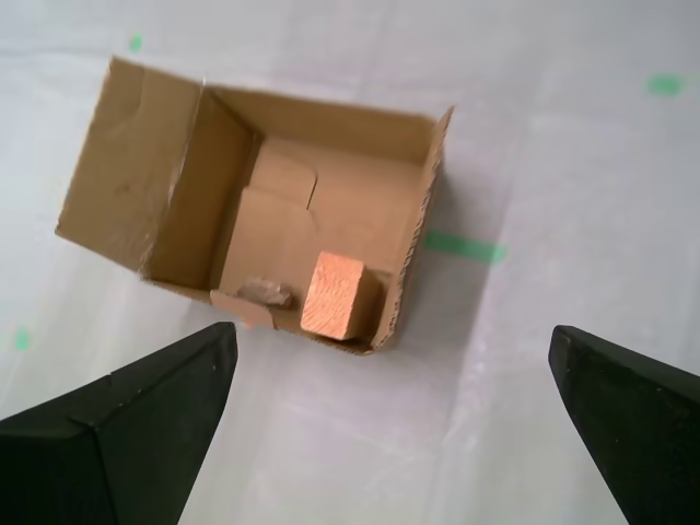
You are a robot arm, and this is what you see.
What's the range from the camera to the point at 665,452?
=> I'd estimate 72 millimeters.
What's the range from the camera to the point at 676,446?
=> I'd estimate 70 millimeters.
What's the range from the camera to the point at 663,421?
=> I'd estimate 72 millimeters.
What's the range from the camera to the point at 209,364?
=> I'd estimate 90 millimeters.
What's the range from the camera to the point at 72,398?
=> I'd estimate 66 millimeters.
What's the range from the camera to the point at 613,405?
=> I'd estimate 84 millimeters.
